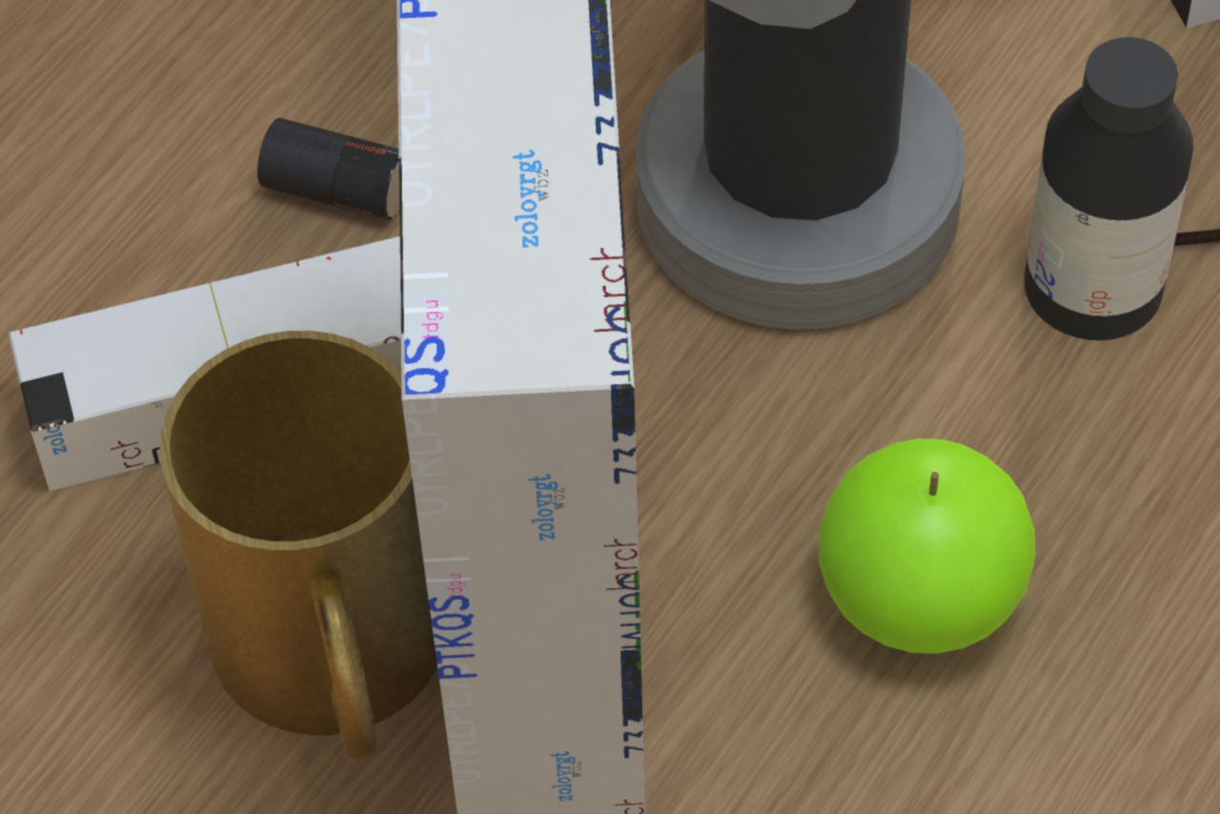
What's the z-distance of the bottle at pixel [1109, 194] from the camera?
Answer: 103.5 centimeters
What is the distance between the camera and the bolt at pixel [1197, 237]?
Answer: 112.0 centimeters
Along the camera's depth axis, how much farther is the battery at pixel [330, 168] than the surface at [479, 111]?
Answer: 34.4 centimeters
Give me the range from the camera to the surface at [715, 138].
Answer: 108.4 centimeters
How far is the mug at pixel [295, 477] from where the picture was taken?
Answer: 103.1 centimeters
